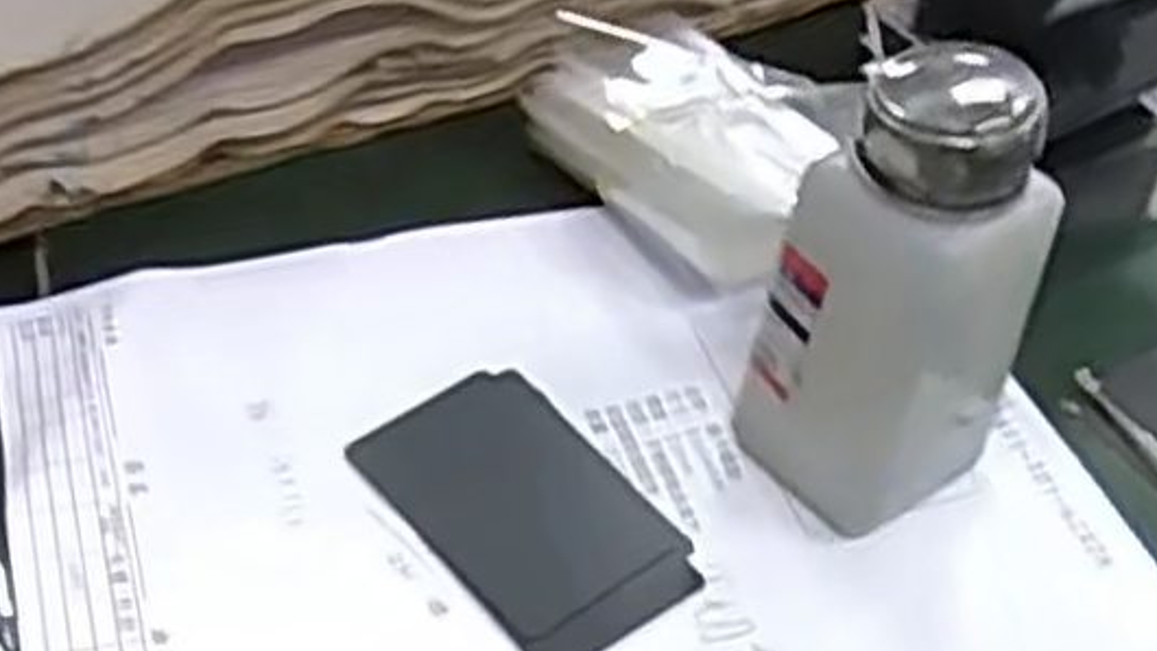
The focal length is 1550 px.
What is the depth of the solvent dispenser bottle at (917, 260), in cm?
39.5
